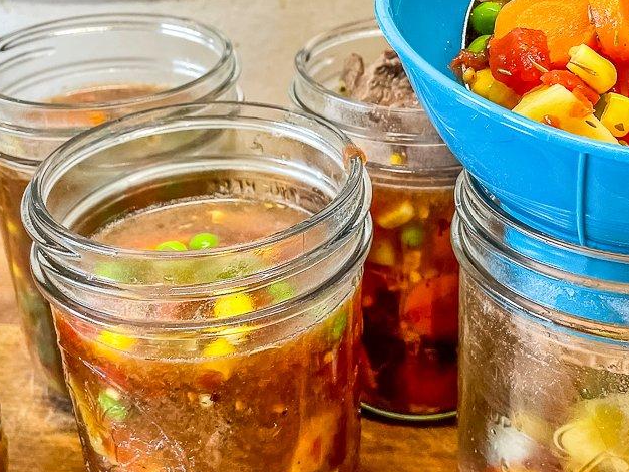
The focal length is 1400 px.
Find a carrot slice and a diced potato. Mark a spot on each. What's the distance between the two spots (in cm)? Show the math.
Carrot slice: at (550, 18), depth ≈ 36.3 cm
Diced potato: at (618, 440), depth ≈ 36.7 cm
Gap in the image plane ≈ 11.2 cm
Depth gap = 36.7 − 36.3 = 0.4 cm
Total distance = √(gap in the image plane² + depth gap²) = √(11.2² + 0.4²) = 11.2 cm
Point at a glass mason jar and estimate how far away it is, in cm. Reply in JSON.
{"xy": [211, 337], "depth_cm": 35.7}
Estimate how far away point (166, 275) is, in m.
0.353
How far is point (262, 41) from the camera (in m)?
0.542
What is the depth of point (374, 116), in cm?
42.2
